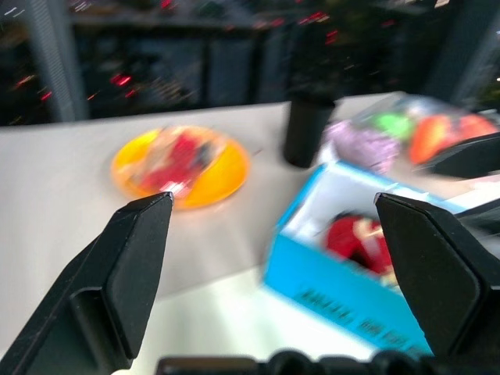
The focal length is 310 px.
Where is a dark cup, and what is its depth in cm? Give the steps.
Location: (299, 152)
Edges: (287, 130), (321, 135)
Apparent size = sqrt((321 - 287)^2 + (135 - 130)^2) = 34 px
True size: about 4.8 cm
Depth = focal length * true size / apparent size = 310 * 4.8 / 34 = 43.8 cm
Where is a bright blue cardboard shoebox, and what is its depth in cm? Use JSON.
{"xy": [333, 288], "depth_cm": 24.1}
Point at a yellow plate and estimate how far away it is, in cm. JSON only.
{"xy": [224, 176], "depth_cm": 42.0}
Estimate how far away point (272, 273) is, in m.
0.274
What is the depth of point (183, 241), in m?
0.341
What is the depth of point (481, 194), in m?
0.475
